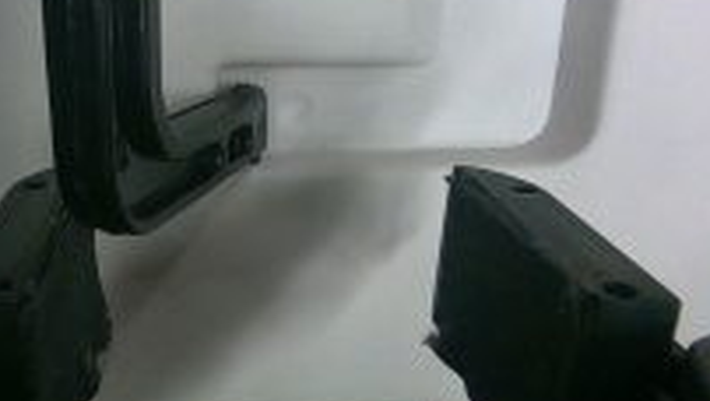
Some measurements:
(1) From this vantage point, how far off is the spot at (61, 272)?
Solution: Approx. 3.0 inches
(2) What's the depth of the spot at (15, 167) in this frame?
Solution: Approx. 4.3 inches
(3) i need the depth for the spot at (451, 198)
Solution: Approx. 4.0 inches
